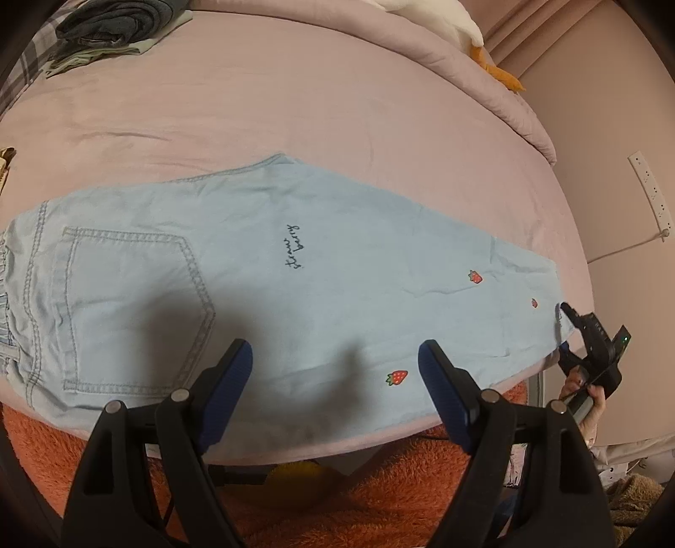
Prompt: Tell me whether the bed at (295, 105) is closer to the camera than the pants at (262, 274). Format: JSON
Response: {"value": false}

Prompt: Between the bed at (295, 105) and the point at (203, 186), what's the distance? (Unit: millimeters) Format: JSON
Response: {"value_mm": 145}

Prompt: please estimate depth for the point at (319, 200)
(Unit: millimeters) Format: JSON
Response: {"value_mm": 186}

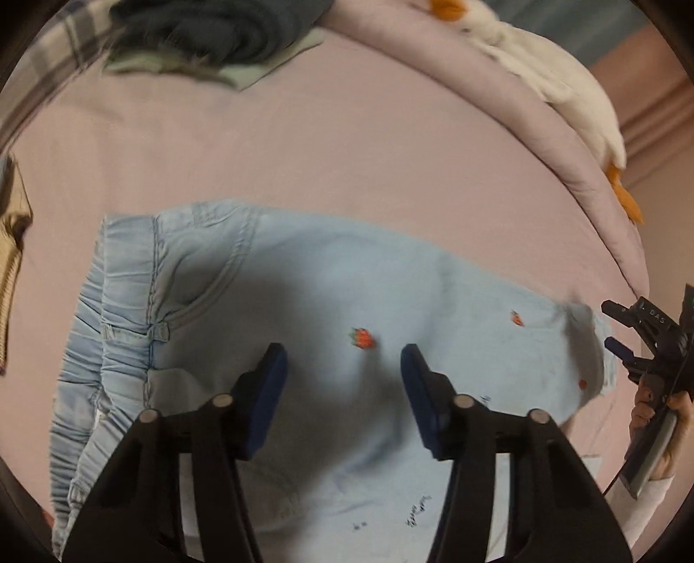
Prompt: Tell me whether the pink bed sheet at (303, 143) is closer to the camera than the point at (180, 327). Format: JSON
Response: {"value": false}

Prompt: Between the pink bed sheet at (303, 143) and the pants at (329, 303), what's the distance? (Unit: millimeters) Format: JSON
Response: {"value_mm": 115}

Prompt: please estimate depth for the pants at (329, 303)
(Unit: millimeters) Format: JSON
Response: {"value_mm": 142}

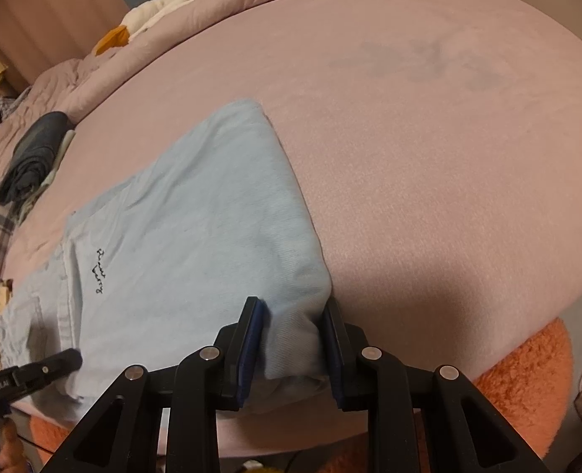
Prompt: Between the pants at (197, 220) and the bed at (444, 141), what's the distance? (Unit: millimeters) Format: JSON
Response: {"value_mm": 173}

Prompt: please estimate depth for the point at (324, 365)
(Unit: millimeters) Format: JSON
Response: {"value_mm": 101}

